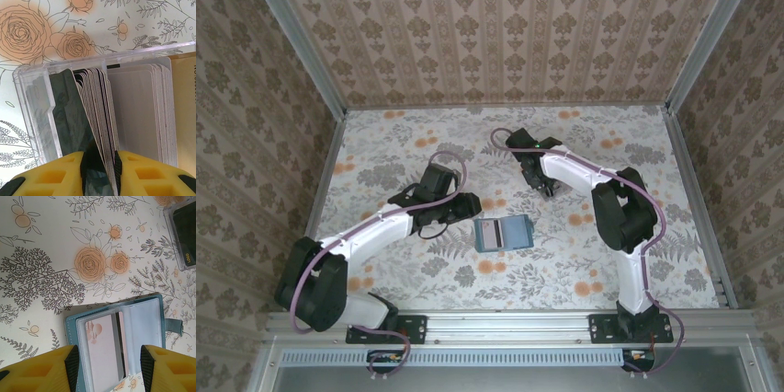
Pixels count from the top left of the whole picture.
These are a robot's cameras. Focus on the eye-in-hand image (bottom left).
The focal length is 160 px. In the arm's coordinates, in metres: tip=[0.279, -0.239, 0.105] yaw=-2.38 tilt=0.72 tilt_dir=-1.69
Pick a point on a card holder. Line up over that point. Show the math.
Card holder: at (142, 322)
Going straight down, the gripper lands at: (65, 327)
Offset right in the image ≈ 0.106 m
Offset up in the image ≈ -0.007 m, ignoring height (the point only appears above the landing spot because of the viewpoint)
Image right, in the arm's axes = (cos(yaw), sin(yaw)) = (cos(-2.38), sin(-2.38)) = (-0.724, -0.690)
Image up, in the arm's axes = (-sin(yaw), cos(yaw)) = (0.690, -0.724)
Move = offset right × image right + offset up × image up = 0.106 × (-0.724, -0.690) + (-0.007) × (0.690, -0.724) = (-0.082, -0.068) m
Goal = tip + move = (0.279, -0.239) + (-0.082, -0.068) = (0.197, -0.307) m
Length of the move = √((-0.082)² + (-0.068)²) = 0.107 m
Already lined up (within 0.02 m)? 0.107 ≥ 0.02, so no
